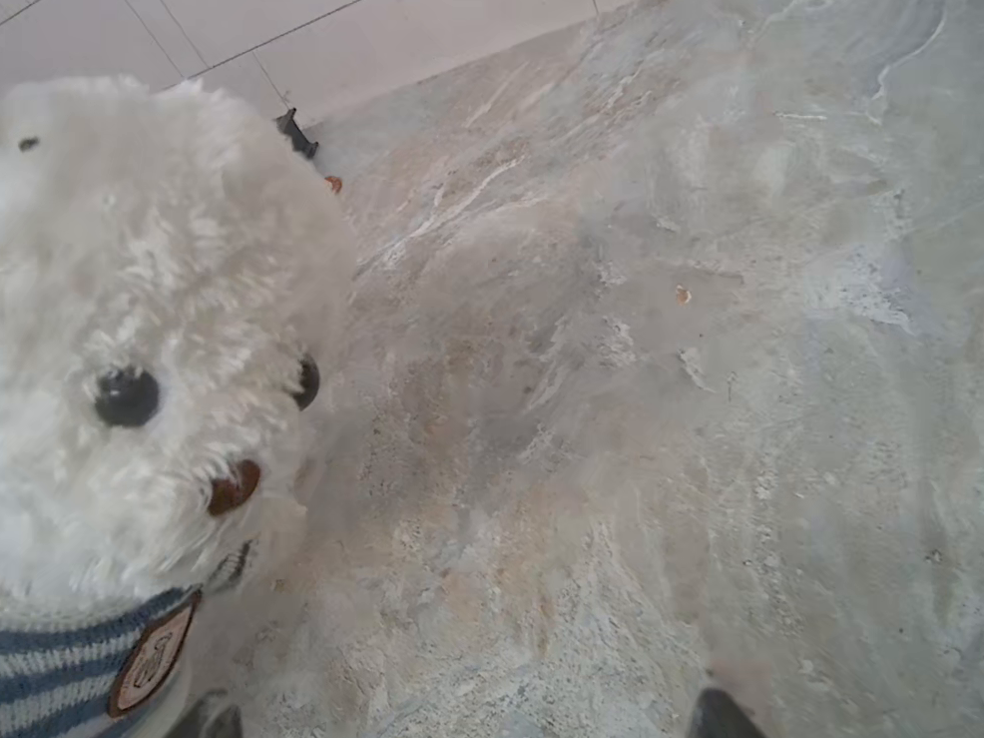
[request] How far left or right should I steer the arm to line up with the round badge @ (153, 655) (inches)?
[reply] left by 3.2
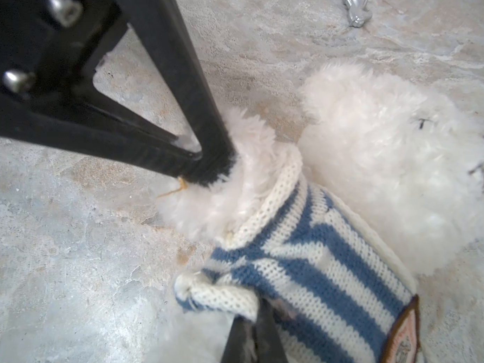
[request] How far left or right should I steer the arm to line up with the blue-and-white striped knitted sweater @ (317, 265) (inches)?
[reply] right by 1.1
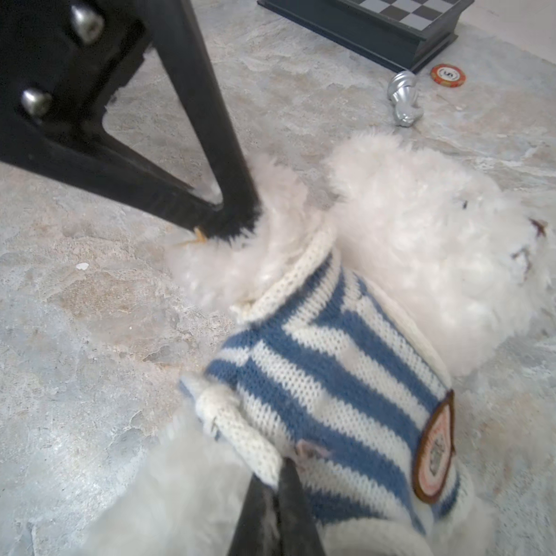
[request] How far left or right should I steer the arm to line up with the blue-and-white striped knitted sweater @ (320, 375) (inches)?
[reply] right by 0.7
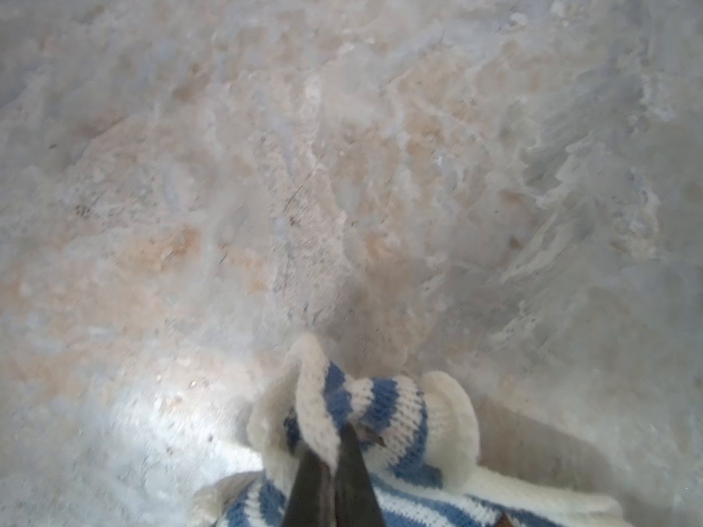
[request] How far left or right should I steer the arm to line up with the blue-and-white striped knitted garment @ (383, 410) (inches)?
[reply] right by 0.7
